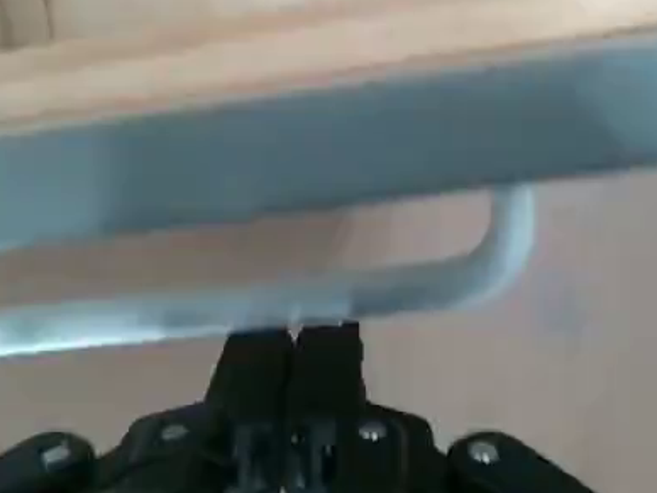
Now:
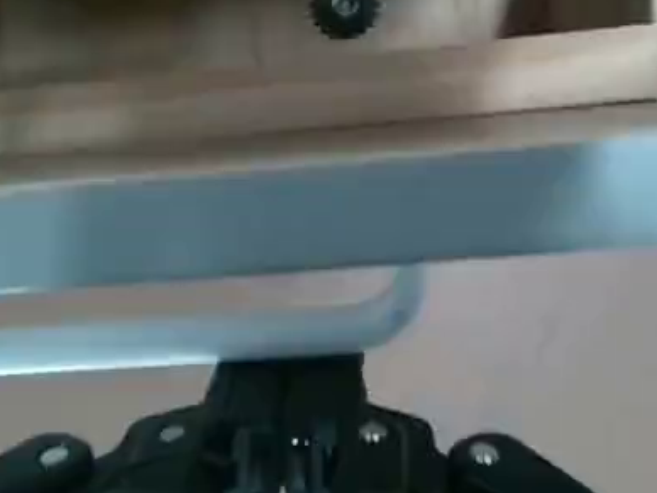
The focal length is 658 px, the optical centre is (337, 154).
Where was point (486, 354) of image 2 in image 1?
[545, 208]
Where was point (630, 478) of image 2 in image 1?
out of view
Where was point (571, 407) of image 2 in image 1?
[640, 261]
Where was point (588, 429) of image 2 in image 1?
out of view
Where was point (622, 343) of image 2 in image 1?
out of view
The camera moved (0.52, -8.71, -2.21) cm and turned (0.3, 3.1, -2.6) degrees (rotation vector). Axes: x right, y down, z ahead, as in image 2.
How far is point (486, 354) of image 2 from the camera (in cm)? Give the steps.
Same point in image 1: (545, 208)
Lens distortion: small
With the camera's turn undone = (545, 208) rotated by (-0.3, -3.1, 2.6) degrees = (504, 219)
Disparity in y = 219 - 354 = -135 px
Pixels from centre = 219 - 154 = 65 px
Depth = (focal length × move down - pixels from centre × move ahead) / disparity = (658 × (-8.71) - 65 × (-2.21)) / (-135) = (-5731.18 - (-143.65)) / (-135) = -5587.53 / (-135) = 41.4 cm
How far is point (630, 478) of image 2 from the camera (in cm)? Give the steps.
Same point in image 1: out of view, so can't triangulate
Depth ≈ 41.3 cm
